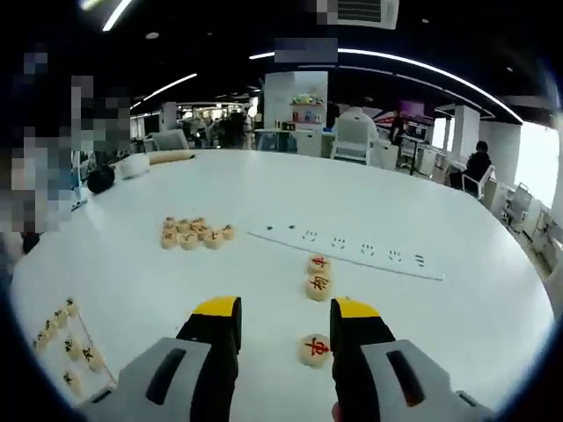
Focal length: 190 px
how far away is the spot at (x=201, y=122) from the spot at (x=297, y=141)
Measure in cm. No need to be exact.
314
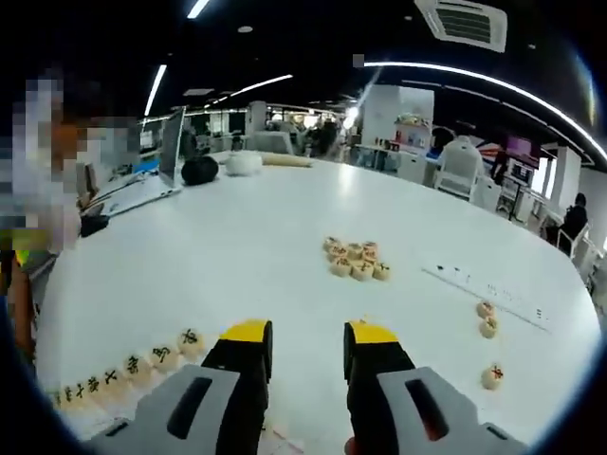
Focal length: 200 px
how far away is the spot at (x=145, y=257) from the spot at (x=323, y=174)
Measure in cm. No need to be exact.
65
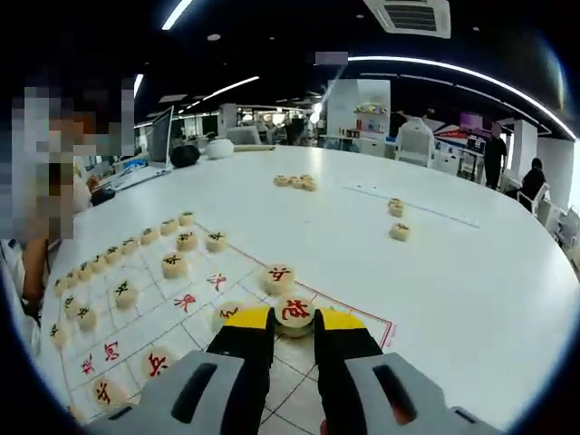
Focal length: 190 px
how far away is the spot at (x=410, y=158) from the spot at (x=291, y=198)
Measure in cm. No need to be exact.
239
